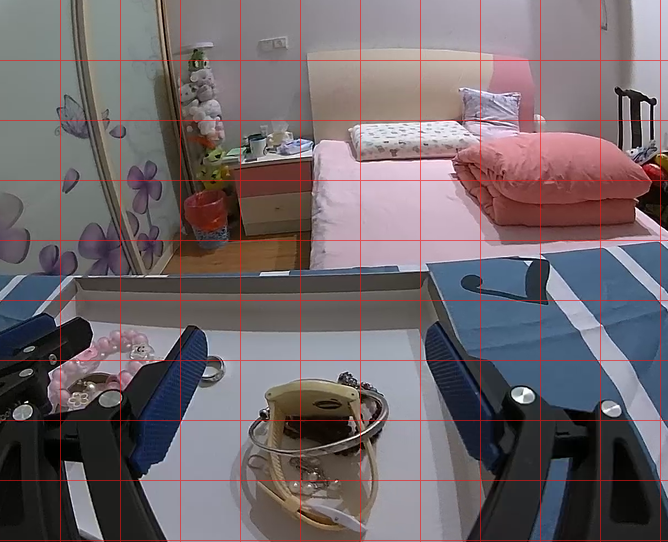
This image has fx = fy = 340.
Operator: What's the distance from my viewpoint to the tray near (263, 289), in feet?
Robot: 0.9
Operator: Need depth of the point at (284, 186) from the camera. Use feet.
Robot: 6.0
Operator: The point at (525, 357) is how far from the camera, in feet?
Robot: 0.7
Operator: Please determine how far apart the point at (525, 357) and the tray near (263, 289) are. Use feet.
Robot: 0.7
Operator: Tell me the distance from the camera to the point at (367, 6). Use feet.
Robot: 5.1
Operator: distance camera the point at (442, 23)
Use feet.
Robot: 5.3
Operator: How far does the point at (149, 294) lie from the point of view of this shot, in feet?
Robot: 0.9
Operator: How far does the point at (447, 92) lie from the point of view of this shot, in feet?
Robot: 5.9
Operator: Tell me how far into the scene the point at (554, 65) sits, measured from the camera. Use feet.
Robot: 5.6
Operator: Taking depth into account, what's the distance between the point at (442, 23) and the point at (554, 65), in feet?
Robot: 3.0
